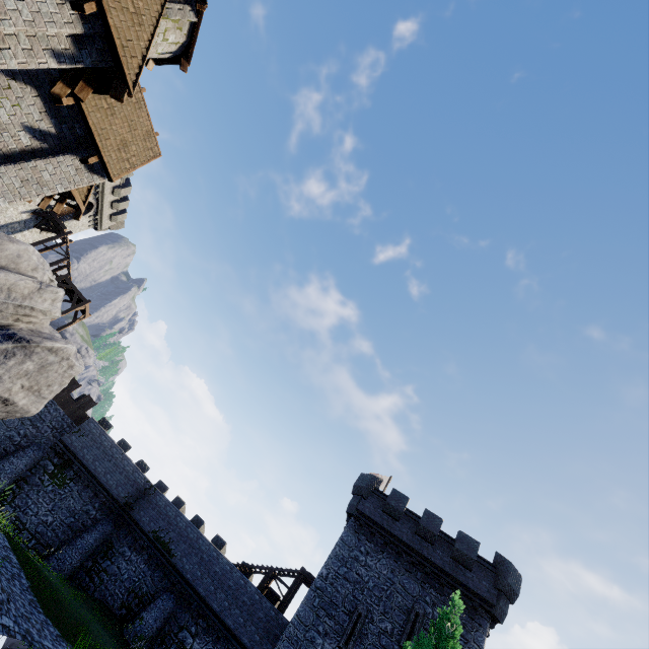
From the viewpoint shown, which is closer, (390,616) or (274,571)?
(390,616)

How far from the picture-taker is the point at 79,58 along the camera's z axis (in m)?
7.41

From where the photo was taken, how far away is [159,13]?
9.30 m

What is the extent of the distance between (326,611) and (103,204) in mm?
42338

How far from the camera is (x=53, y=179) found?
9.94 meters

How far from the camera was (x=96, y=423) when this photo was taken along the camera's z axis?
93.4ft

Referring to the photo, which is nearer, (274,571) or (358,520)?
(358,520)

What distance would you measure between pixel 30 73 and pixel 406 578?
2966cm

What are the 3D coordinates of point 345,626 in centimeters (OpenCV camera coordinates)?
(125, 1807, 1944)

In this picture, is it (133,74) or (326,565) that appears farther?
(326,565)

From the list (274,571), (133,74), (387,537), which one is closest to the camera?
(133,74)

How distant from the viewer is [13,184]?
926 cm

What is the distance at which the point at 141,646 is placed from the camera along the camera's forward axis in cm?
2084

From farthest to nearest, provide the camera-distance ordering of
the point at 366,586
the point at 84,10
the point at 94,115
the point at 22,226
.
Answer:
the point at 22,226 → the point at 366,586 → the point at 94,115 → the point at 84,10

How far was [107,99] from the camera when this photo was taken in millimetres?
10711

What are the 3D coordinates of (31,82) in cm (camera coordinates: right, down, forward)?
(-812, -671, 901)

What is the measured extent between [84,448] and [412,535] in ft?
89.2

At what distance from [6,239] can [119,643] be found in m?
25.2

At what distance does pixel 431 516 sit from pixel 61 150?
27919 millimetres

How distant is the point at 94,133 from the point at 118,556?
98.7 ft

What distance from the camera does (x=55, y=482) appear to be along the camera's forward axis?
26.2 m

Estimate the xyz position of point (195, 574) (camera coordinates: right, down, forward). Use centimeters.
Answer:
(-961, 1857, 2411)

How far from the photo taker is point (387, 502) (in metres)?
23.9
